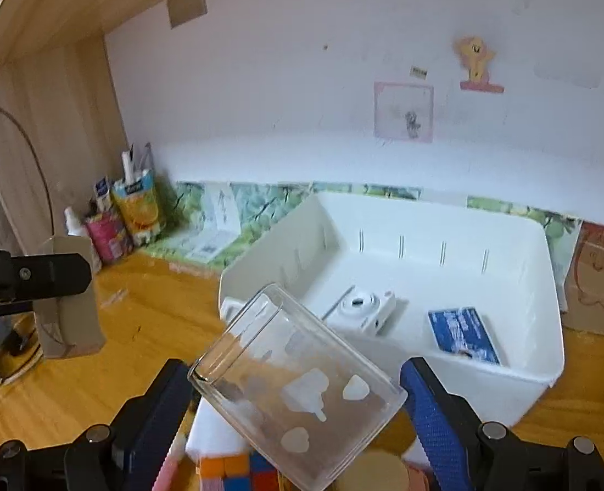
### How far is the spot at <39, 306> from me, looking through this camera? No need to be exact.
Depth: 0.13m.

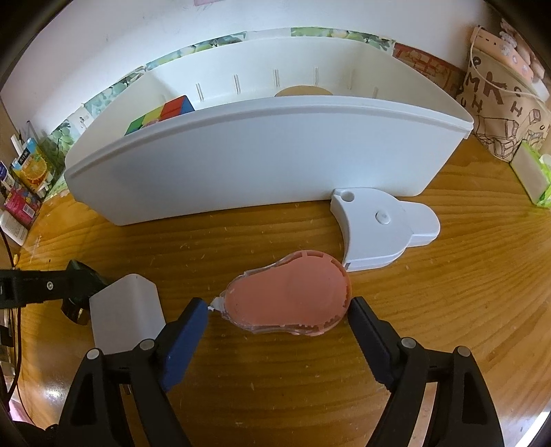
### How far is the spot at <319, 211> from me, looking through this camera? No need to be exact.
Depth: 0.15m.

